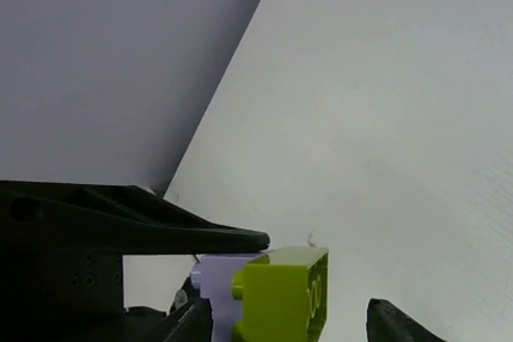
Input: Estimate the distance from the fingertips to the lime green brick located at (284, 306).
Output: 1.0 cm
